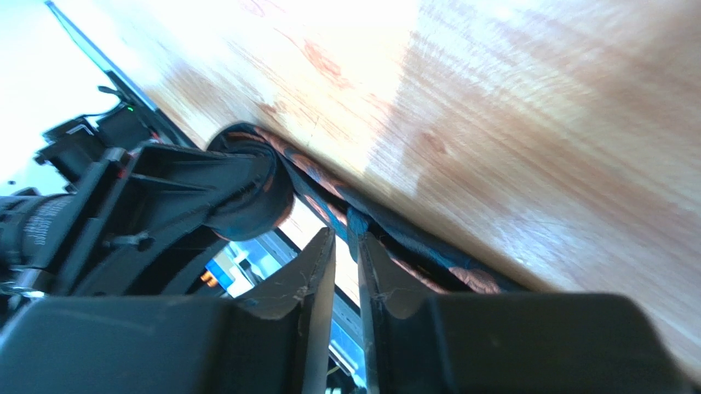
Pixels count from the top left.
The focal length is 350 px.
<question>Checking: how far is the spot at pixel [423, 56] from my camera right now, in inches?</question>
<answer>The depth is 3.6 in.</answer>
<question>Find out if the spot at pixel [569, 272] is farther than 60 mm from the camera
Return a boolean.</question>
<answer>True</answer>
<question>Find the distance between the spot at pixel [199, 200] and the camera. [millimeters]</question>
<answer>Somewhere near 199 mm.</answer>
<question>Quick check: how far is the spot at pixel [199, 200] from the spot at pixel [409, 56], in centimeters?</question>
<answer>About 15.0 cm, straight-line.</answer>
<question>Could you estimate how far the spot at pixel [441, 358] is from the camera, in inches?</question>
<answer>That's 1.2 in.</answer>
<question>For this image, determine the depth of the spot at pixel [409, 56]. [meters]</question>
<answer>0.094 m.</answer>
